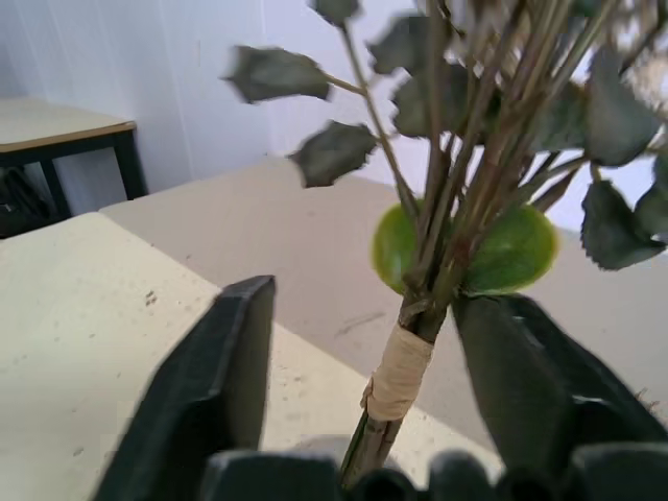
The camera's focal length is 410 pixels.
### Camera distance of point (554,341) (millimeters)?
74 mm

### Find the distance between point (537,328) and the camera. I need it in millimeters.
79 mm

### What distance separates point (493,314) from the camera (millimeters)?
89 mm

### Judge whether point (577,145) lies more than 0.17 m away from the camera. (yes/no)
no

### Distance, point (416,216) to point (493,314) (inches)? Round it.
1 in

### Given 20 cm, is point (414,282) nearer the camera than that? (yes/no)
yes

